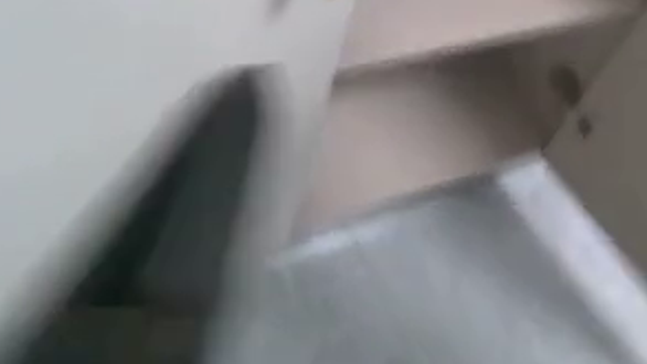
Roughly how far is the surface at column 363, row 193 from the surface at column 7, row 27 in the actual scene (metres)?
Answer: 0.518 m
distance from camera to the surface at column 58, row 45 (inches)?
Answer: 16.2 in
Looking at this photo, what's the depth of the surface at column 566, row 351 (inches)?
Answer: 37.5 in
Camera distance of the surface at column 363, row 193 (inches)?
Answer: 33.5 in
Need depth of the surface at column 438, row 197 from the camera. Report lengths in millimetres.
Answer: 1014 mm
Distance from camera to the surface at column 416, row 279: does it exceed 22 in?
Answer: yes
